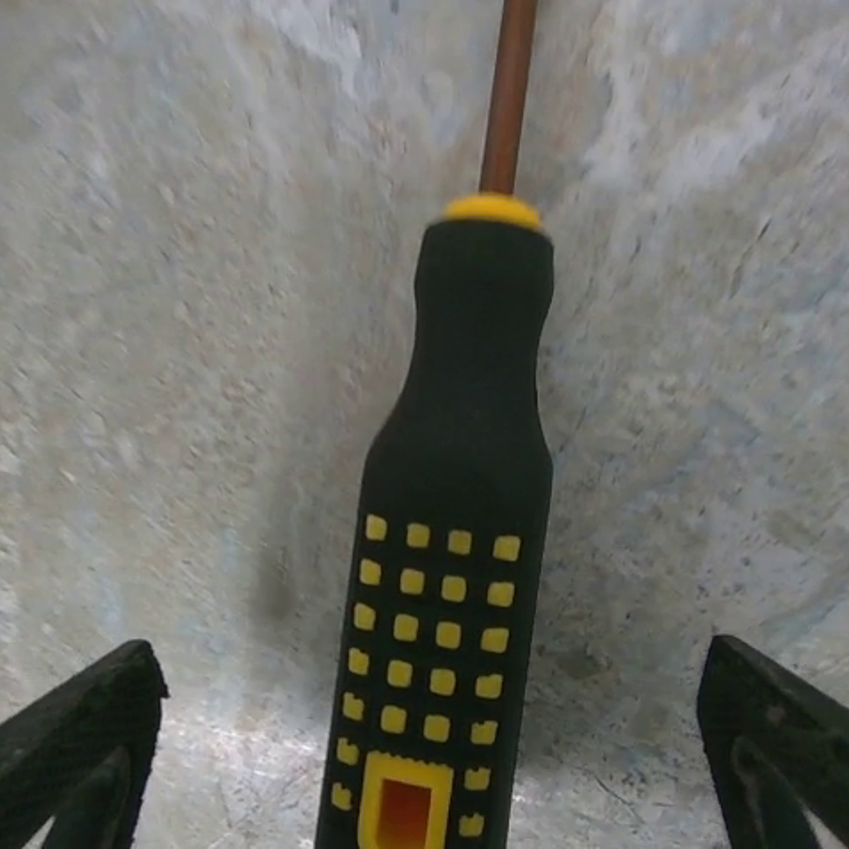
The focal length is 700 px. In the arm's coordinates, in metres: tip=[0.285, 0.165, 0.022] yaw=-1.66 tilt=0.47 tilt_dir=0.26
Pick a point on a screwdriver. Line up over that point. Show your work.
Screwdriver: pixel (419, 773)
Where the gripper would land: (430, 677)
Offset right in the image ~ 0.001 m
Offset up in the image ~ -0.007 m
Image right, in the arm's axes = (cos(yaw), sin(yaw)) = (cos(-1.66), sin(-1.66)) = (-0.089, -0.996)
Image up, in the arm's axes = (-sin(yaw), cos(yaw)) = (0.996, -0.089)
Move = offset right * image right + offset up * image up = 0.001 * (-0.089, -0.996) + (-0.007) * (0.996, -0.089) = (-0.007, 0.000) m
Target = tip + move = (0.285, 0.165) + (-0.007, 0.000) = (0.278, 0.165) m
Distance to move = sqrt((-0.007)**2 + 0.000**2) = 0.007 m
Lined up already (within 0.02 m)? 0.007 < 0.02, so yes
